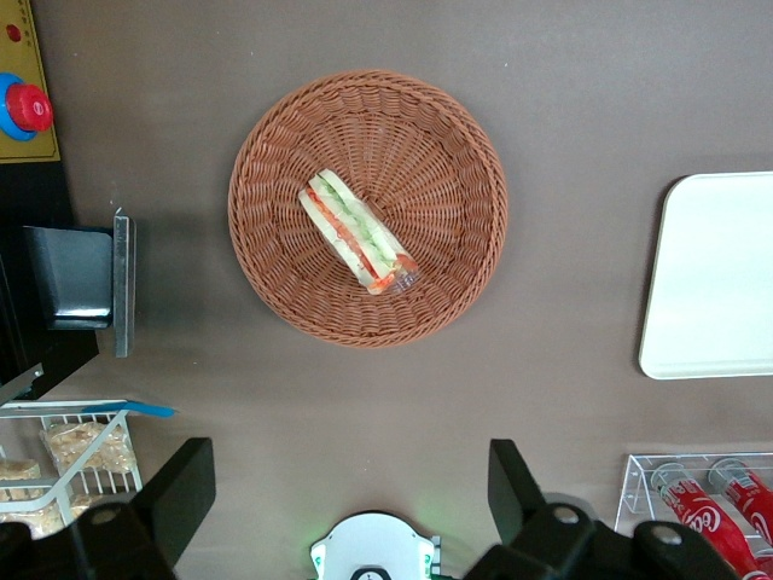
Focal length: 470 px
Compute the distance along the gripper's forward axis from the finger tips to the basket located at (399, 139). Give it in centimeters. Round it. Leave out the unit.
37
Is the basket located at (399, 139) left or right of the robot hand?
right
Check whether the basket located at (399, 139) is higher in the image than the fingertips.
yes
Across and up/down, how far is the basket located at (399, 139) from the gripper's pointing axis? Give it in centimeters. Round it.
right by 2 / up by 16
